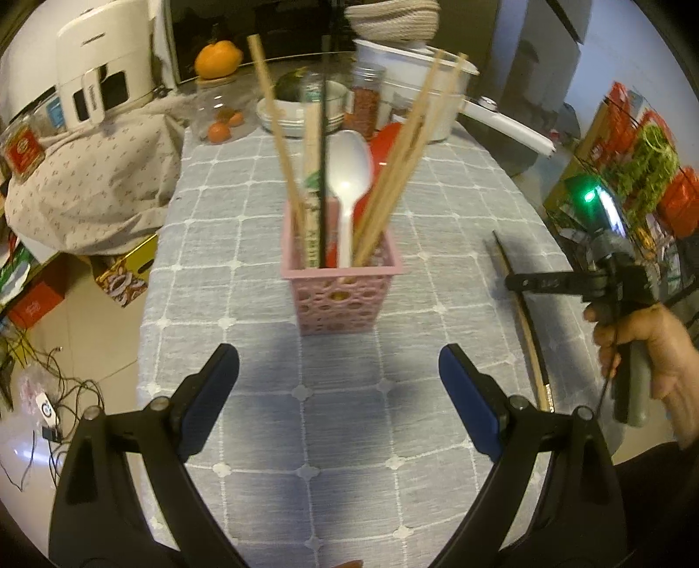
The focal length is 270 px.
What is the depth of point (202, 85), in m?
0.33
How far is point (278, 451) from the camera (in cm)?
18.0
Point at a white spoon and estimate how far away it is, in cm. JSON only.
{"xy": [350, 166], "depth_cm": 18.7}
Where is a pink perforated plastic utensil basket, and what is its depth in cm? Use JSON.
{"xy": [333, 300], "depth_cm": 19.3}
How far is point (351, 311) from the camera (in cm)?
20.9
